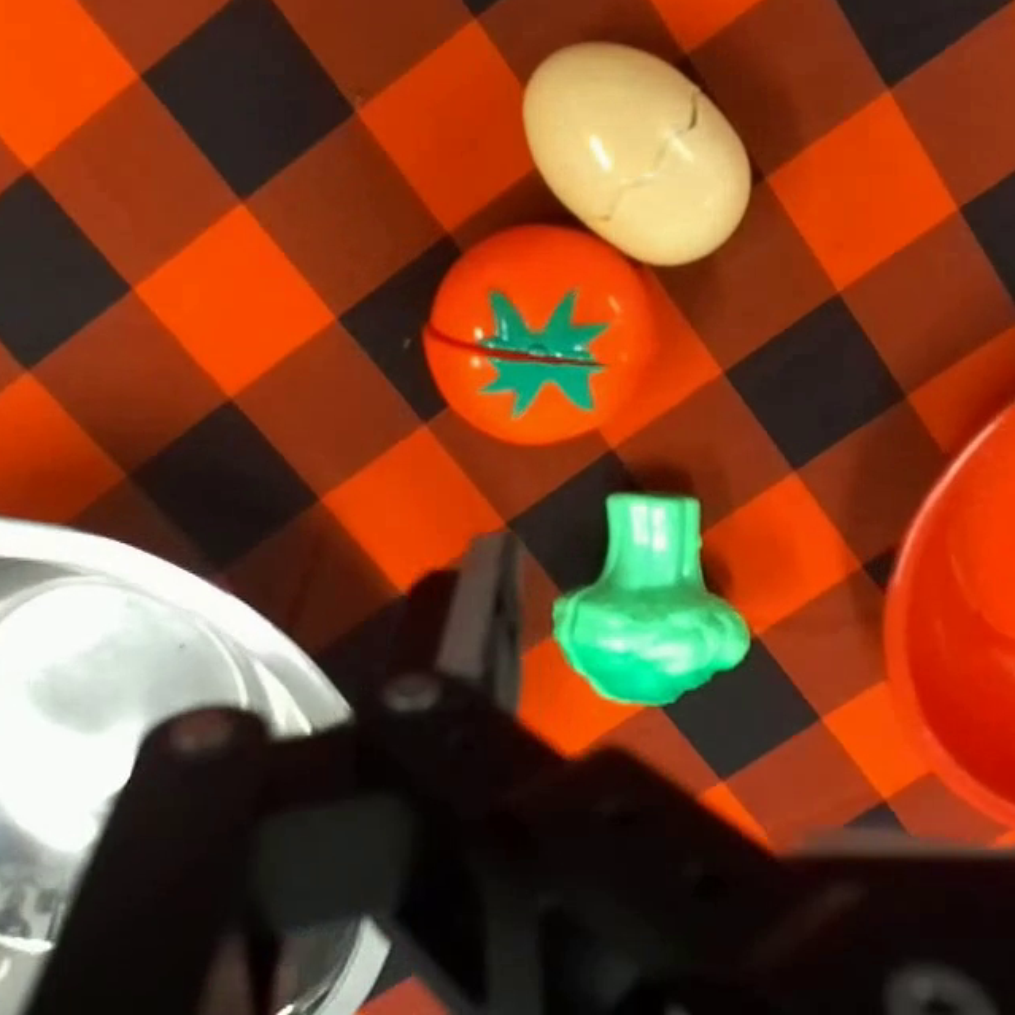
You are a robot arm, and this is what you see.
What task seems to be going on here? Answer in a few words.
picking up toy food

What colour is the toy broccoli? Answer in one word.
Green

I need the width of the cracked egg at <639, 154>. Answer in cm. Number only.
4.3

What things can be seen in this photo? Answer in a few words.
toy egg, tomato, broccoli, metal bowl, red bowl, gripper, checked cloth

Give me the longest visible dimension of the cracked egg at <639, 154>. Answer in cm. Number only.
6.4

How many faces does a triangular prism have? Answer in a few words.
five faces

Tell me the distance from the viewpoint to the cracked egg at <639, 154>. Answer in cm. Number only.
28.3

